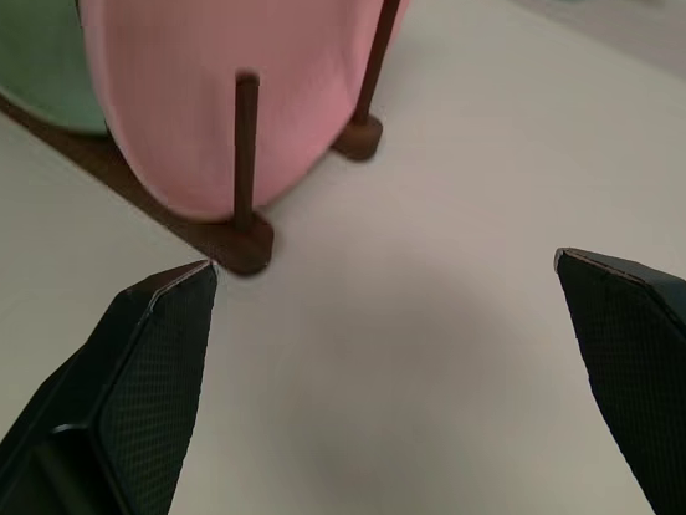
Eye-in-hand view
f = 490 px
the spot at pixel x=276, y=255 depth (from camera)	0.231 metres.
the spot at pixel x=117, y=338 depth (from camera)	0.066 metres.
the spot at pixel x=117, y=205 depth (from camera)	0.234 metres.
